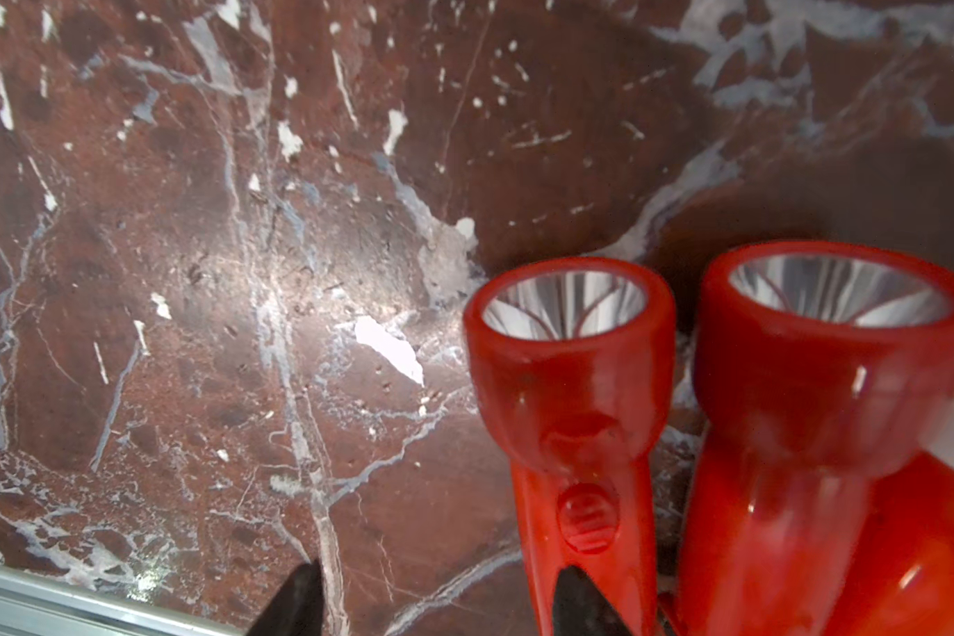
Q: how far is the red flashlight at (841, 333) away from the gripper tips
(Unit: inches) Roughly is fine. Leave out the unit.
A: 3
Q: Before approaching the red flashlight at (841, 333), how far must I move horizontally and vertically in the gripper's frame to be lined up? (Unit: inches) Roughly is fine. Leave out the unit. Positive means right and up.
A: [3, 2]
